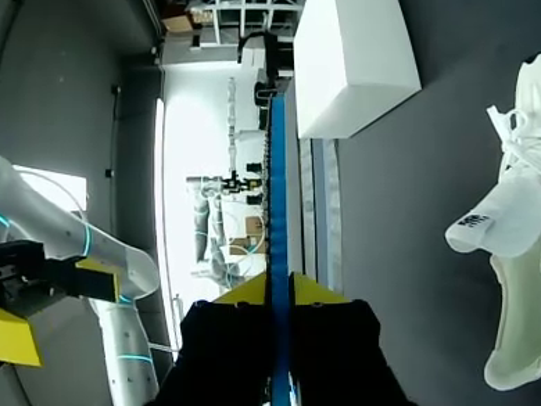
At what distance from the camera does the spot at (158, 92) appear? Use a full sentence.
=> Measured from the camera, the spot at (158, 92) is 4446 mm away.
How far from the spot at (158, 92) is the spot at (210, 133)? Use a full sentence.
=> A string stretched from the spot at (210, 133) to the spot at (158, 92) would measure 1247 mm.
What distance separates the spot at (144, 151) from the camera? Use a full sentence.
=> From where the picture was taken, the spot at (144, 151) is about 4436 mm away.
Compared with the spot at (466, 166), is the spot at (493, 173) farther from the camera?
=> no
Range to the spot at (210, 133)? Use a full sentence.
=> The distance between the lens and the spot at (210, 133) is 4388 mm.
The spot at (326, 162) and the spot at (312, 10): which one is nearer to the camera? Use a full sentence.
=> When the spot at (326, 162) and the spot at (312, 10) are compared by distance to the camera, the closer is the spot at (312, 10).
